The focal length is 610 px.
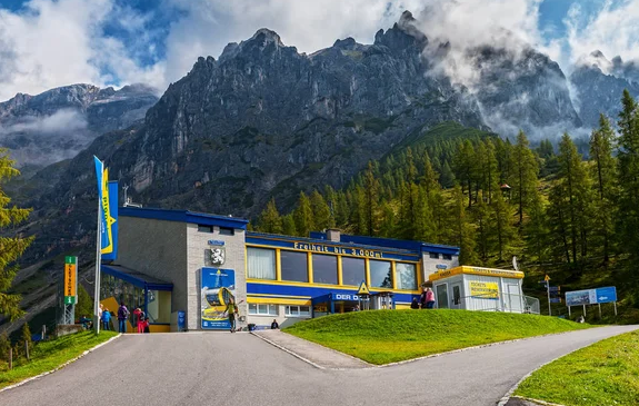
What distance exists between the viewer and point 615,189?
194 ft

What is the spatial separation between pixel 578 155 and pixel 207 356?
6141 cm

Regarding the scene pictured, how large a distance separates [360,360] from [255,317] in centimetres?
2296

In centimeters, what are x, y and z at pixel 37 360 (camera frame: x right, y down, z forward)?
(-1005, 562, 2165)

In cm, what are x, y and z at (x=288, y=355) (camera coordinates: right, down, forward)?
(-119, 581, 2314)

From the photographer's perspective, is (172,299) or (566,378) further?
(172,299)

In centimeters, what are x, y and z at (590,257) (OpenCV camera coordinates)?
(2978, 599, 6653)

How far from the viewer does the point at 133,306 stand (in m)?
42.3

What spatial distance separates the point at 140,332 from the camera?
35864mm

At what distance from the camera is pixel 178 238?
41.9 meters

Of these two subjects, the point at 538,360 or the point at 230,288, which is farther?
the point at 230,288

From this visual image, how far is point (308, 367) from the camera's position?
777 inches

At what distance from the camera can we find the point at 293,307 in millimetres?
46261

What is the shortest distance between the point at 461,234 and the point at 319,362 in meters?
52.3

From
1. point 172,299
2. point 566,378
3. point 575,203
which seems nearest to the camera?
point 566,378

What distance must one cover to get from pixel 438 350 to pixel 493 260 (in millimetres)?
52687

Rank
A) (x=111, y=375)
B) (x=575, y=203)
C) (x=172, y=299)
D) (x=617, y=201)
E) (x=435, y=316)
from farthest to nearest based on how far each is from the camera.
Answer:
1. (x=575, y=203)
2. (x=617, y=201)
3. (x=172, y=299)
4. (x=435, y=316)
5. (x=111, y=375)

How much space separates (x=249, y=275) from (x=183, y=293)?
5565mm

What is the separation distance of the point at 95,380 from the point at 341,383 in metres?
6.57

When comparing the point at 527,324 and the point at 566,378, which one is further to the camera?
the point at 527,324

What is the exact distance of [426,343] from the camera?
1080 inches

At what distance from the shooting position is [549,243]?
65559 mm

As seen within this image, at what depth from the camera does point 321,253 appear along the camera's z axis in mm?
48954
